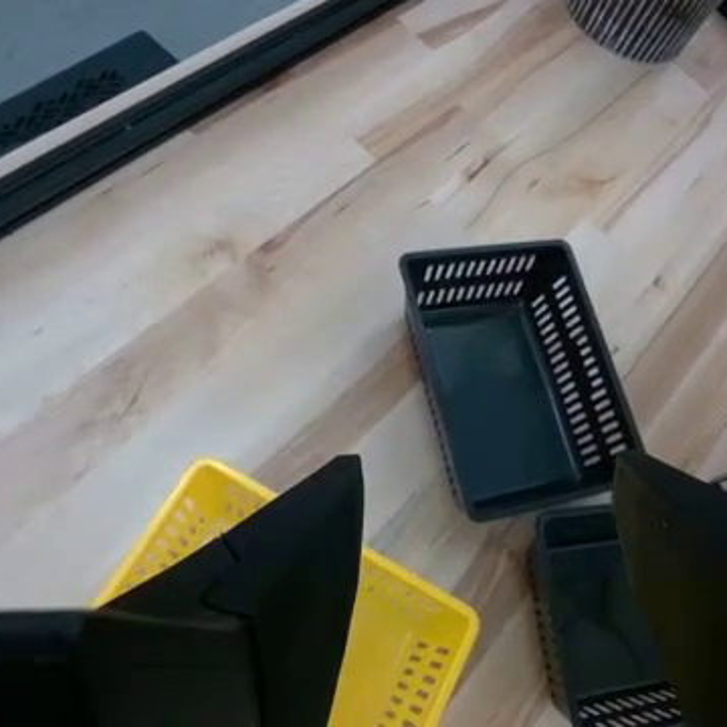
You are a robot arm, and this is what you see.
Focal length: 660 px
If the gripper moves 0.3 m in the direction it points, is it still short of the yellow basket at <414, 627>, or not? No.
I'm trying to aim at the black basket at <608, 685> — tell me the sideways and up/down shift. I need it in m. right by 0.091, down by 0.237
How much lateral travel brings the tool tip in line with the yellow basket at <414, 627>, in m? left by 0.018
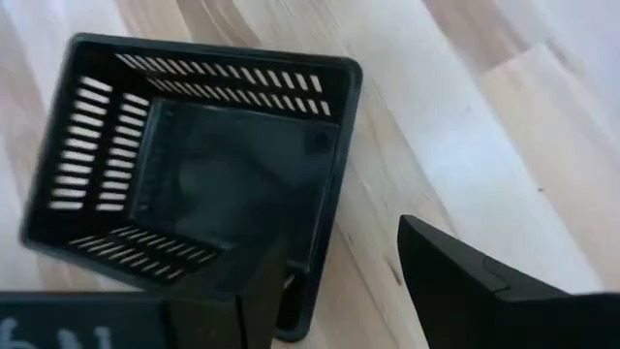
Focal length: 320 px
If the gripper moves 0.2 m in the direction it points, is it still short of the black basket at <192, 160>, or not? No.
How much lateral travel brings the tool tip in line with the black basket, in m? left by 0.088
